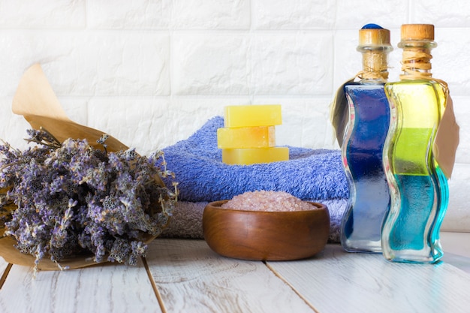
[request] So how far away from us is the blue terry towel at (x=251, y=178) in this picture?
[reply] 96.2 cm
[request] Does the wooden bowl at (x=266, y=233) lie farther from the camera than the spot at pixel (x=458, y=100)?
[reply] Nope
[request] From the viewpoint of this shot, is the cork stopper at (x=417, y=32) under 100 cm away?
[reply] Yep
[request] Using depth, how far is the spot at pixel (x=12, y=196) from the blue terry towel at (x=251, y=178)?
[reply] 26.3 cm
